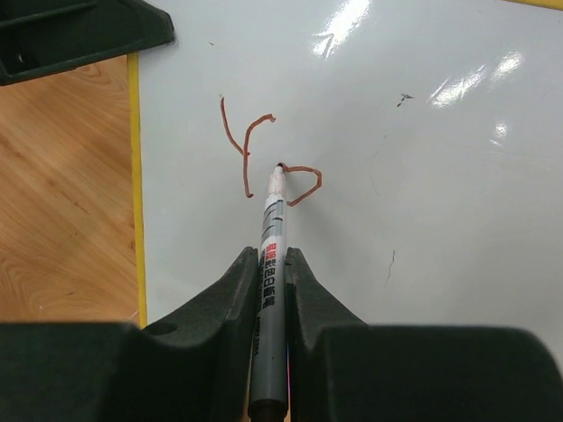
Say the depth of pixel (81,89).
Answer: 43.8 cm
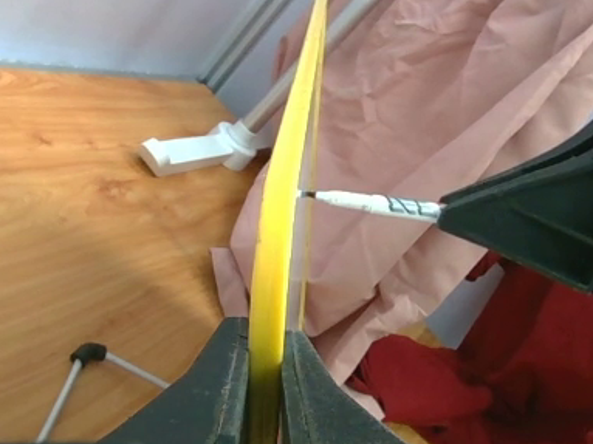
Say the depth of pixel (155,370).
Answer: 44.3 cm
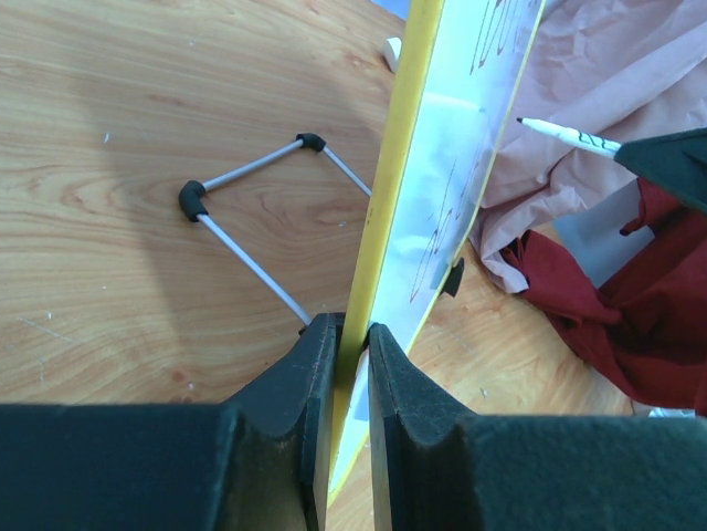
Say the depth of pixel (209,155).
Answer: 28.8 cm
